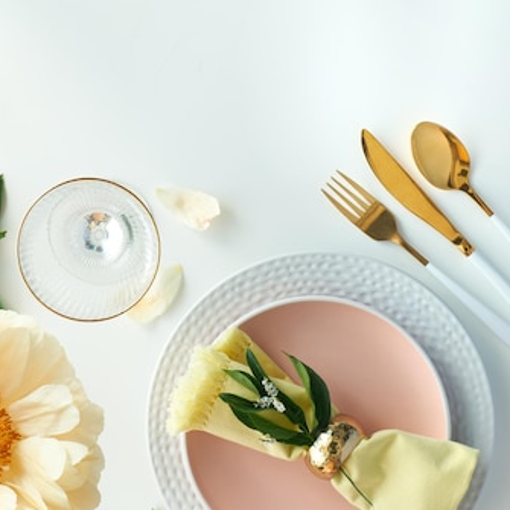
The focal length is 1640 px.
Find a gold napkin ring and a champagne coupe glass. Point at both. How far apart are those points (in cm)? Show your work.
Gold napkin ring: pixel (334, 446), depth ≈ 119.3 cm
Champagne coupe glass: pixel (89, 248), depth ≈ 125.2 cm
Gap across the image ≈ 22.9 cm
Depth gap = 125.2 − 119.3 = 5.9 cm
Straight-line distance = √(gap across the image² + depth gap²) = √(22.9² + 5.9²) = 23.6 cm
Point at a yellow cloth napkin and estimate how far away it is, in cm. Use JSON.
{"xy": [363, 477], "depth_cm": 119.8}
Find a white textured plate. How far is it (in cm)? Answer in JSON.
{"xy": [373, 297], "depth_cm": 122.7}
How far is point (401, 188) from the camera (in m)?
1.23
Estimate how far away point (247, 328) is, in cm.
122.6
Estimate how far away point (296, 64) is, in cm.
124.9
